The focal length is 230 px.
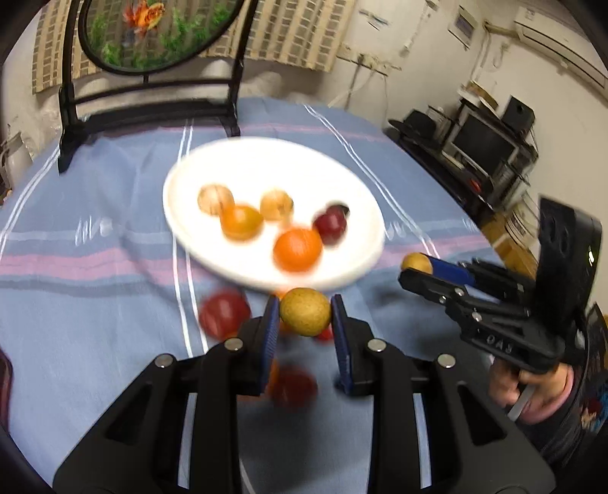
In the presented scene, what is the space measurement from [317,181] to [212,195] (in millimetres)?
165

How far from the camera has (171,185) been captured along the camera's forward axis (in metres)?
0.218

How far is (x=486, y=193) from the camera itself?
2.723 feet

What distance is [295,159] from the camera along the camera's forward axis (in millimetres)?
342

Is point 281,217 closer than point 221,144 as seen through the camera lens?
Yes

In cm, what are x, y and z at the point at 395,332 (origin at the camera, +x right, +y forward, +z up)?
(9.0, 20.6, -9.0)

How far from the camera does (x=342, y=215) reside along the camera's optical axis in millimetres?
239

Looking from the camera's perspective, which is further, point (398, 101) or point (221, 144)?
point (398, 101)

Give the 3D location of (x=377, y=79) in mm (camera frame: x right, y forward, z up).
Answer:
(406, 1017, 889)

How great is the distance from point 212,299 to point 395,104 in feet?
4.817

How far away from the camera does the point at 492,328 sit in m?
0.095

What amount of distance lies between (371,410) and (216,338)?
138 millimetres

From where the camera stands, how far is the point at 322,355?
0.179 meters

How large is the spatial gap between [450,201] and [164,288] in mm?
530

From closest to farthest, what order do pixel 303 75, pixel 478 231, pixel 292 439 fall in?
pixel 292 439 < pixel 478 231 < pixel 303 75

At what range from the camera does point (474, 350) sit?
0.676 feet

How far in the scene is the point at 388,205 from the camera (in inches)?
13.65

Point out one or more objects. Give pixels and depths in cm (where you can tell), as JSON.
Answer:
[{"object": "red plum", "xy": [330, 227], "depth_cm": 23.0}, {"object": "white plate", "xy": [213, 251]}, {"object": "black stand", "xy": [158, 116], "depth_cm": 32.3}, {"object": "small yellow-brown fruit", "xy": [305, 312], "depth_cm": 10.9}, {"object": "monitor", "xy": [486, 144], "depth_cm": 99.9}]
